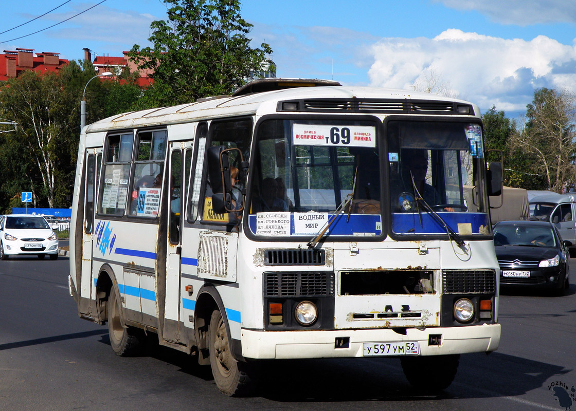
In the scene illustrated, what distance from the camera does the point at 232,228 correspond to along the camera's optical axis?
257 inches

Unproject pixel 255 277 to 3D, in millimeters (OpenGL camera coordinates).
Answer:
(-250, -562, -6109)

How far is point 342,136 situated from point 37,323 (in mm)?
7255

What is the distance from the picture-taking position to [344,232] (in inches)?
249

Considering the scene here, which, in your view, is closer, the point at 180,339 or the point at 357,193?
the point at 357,193

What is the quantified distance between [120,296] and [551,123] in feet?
229

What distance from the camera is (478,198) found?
22.2 feet

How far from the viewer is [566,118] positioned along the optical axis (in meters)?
72.6

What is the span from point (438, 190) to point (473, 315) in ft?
3.53

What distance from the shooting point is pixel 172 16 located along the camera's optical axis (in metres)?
25.9

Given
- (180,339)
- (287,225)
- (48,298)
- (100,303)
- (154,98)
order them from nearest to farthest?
(287,225)
(180,339)
(100,303)
(48,298)
(154,98)

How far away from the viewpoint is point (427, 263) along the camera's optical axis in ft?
21.1

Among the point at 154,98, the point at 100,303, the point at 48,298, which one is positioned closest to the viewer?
the point at 100,303

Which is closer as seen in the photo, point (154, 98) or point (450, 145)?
point (450, 145)

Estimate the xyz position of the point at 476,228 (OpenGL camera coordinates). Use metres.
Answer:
(1.59, -0.20, -6.64)

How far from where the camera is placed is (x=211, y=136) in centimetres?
725

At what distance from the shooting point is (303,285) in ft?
20.2

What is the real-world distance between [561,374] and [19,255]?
975 inches

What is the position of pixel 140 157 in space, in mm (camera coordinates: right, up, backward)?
(-1683, 547, -8945)

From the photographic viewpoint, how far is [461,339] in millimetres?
6375

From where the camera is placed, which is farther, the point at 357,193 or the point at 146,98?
the point at 146,98

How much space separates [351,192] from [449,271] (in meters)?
1.03

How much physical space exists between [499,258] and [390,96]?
35.2 ft
